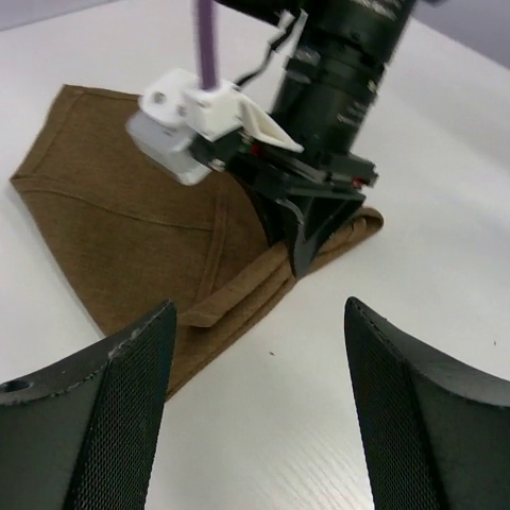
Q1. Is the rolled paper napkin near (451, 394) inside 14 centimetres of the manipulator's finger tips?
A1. I'd need a view that shows the rolled paper napkin, and this one doesn't.

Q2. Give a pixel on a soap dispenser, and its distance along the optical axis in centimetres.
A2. I can't see the soap dispenser here.

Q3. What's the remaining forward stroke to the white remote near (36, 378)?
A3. I don't see any white remote in this image.

